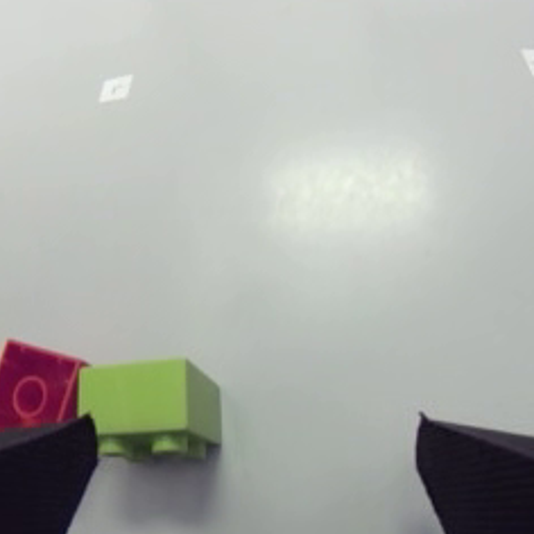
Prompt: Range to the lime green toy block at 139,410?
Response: 0.126 metres

